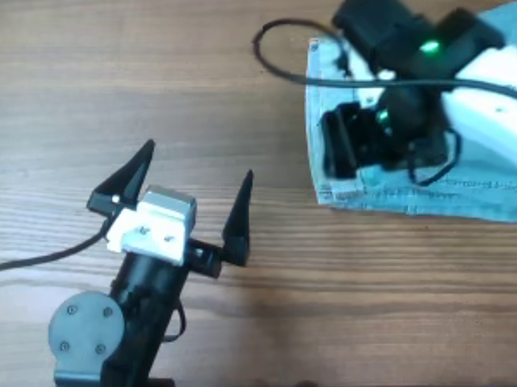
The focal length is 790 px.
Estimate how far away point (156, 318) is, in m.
0.673
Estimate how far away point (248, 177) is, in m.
0.737
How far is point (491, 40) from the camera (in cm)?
55.7
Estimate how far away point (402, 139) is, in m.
0.689
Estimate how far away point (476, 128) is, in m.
0.554
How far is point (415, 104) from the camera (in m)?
0.571
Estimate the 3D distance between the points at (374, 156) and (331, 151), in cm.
4.2
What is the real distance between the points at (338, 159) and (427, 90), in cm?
18.2
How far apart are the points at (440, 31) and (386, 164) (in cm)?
18.1
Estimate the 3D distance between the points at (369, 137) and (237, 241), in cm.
14.9
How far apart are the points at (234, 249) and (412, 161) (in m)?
0.181
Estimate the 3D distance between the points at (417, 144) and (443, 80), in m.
0.160
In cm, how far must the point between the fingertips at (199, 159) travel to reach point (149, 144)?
4.8
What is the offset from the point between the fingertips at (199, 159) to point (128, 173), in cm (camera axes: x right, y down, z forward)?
-5.6, 1.1, -3.6
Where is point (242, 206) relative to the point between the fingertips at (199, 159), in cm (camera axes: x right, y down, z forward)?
4.6, 4.1, -3.3
